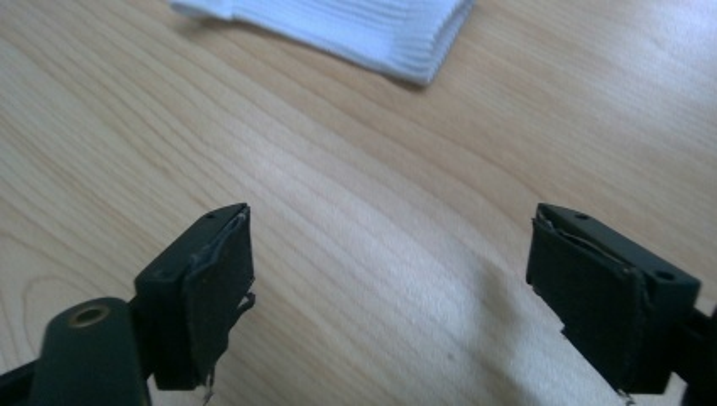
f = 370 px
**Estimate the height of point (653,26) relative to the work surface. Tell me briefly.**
Its height is 0 millimetres.

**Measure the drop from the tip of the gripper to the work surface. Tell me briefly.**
The drop is 16 millimetres.

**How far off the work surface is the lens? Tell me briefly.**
It's 121 millimetres up.

